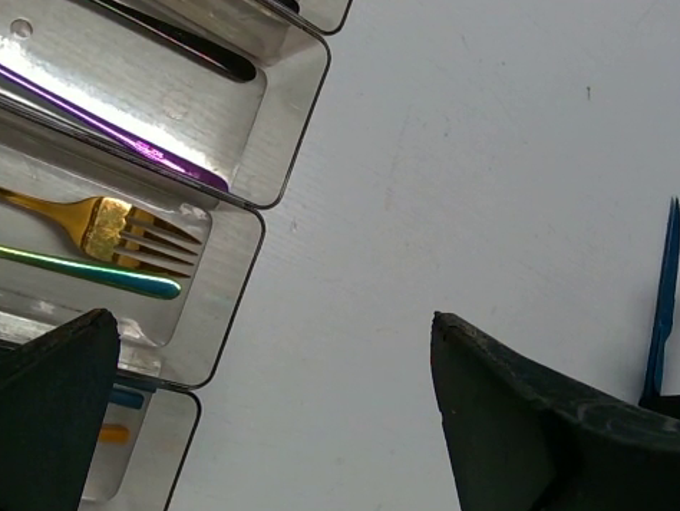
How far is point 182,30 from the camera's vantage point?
0.863ft

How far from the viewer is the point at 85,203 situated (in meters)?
0.237

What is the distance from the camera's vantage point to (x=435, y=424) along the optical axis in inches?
14.89

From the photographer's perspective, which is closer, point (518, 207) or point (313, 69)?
point (313, 69)

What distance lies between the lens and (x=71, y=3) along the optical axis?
0.237m

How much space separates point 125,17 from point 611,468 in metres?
0.260

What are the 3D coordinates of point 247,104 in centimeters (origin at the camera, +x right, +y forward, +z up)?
(-4.7, 28.5, 7.7)

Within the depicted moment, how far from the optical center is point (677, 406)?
0.480 m

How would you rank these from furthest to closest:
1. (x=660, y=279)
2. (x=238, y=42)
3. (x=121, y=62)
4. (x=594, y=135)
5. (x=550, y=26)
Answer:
(x=660, y=279), (x=594, y=135), (x=550, y=26), (x=238, y=42), (x=121, y=62)

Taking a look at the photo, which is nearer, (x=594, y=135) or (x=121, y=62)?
(x=121, y=62)

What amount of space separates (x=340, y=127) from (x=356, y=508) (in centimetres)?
23.2

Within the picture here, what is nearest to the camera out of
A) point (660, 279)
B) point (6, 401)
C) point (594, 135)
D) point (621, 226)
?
point (6, 401)

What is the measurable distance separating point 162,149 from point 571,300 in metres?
0.324

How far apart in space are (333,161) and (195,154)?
3.16 inches

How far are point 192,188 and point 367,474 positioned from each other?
20.7 cm

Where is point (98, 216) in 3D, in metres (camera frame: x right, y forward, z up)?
(-0.106, 0.239, 0.017)

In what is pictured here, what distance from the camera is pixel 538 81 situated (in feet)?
1.305

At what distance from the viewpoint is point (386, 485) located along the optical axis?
1.187ft

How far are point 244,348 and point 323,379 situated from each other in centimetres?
5.5

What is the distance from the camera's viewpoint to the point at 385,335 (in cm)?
34.8

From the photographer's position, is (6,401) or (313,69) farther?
(313,69)

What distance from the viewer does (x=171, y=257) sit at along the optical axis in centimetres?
27.0

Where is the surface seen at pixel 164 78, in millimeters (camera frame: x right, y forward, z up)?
(-84, 262, 84)
